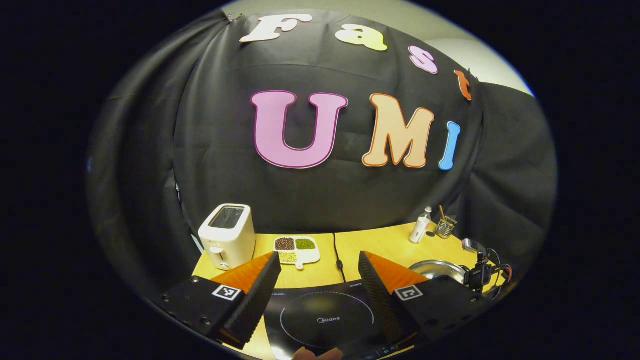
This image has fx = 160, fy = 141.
> depth of the small bottle @ column 420, row 225 relative to the white toaster @ column 227, row 235, how much more
Use centimetres. Digits only.
20.6
> For the log: distance between the small bottle @ column 420, row 225 and the white toaster @ column 227, row 235? Use centimetres. Digits only.
66.9
> Is it more than 30 cm from the camera to pixel column 265, row 213?
Yes.
> Compare pixel column 218, row 132 with pixel column 362, row 242: which one is closer to the camera?
pixel column 218, row 132
> In the actual world, pixel column 200, row 119 is how far from pixel column 218, row 132? Use centimetres. Digits only.
10.5
> What's the distance to pixel column 282, row 152 from the camera position? Use centimetres. Digits only.
50.2
> How much is the distance from pixel column 282, row 152 to pixel column 290, row 190? Use centimetres. Digits only.
15.6
> Report the depth value at pixel column 366, row 176. Use centimetres. Digits only.
57.1
